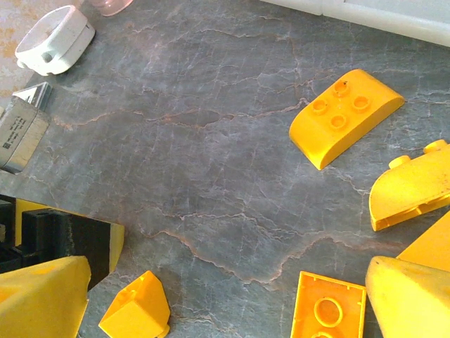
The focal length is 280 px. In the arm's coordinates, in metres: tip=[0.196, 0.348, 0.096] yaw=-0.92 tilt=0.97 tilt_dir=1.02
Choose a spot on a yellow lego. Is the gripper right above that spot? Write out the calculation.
Yellow lego: pixel (358, 101)
Spot straight below the gripper: (294, 278)
Gap right in the picture ≈ 0.053 m
Gap up in the picture ≈ 0.091 m
Picture right, in the arm's axes = (cos(yaw), sin(yaw)) = (cos(-0.92), sin(-0.92)) = (0.606, -0.796)
Picture up, in the arm's axes = (-sin(yaw), cos(yaw)) = (0.796, 0.606)
Move = gap right × picture right + gap up × picture up = 0.053 × (0.606, -0.796) + 0.091 × (0.796, 0.606) = (0.105, 0.013) m
Goal = tip + move = (0.196, 0.348) + (0.105, 0.013) = (0.301, 0.361) m
Distance to move = √(0.105² + 0.013²) = 0.106 m
Lined up (within 0.02 m)? 0.106 ≥ 0.02, so no
